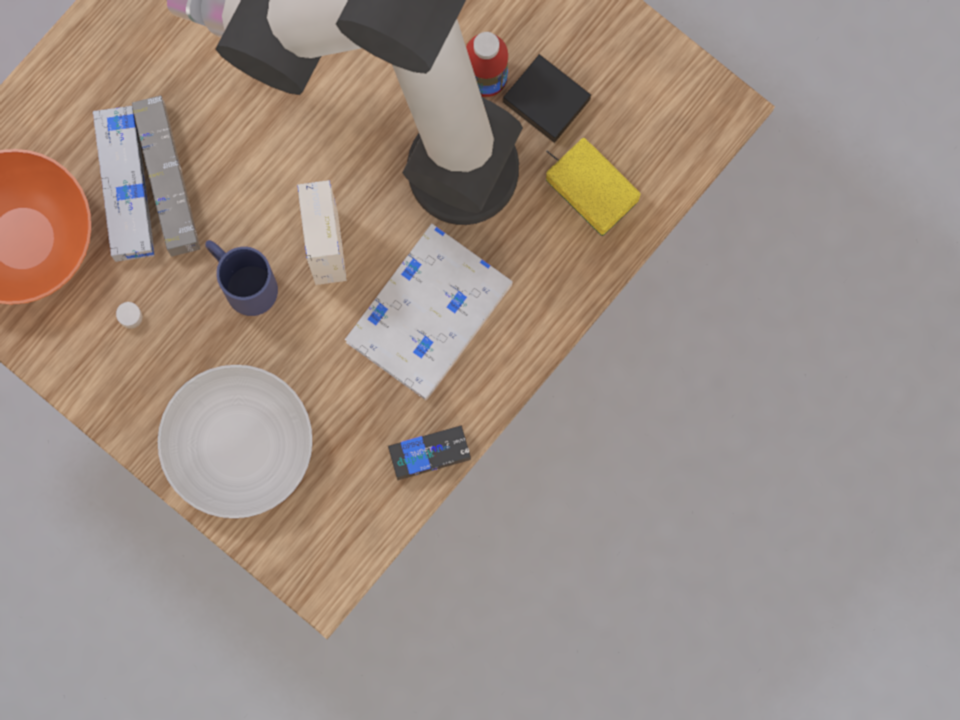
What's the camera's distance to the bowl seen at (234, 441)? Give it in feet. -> 10.5 ft
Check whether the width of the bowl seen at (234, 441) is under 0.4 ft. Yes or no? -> No
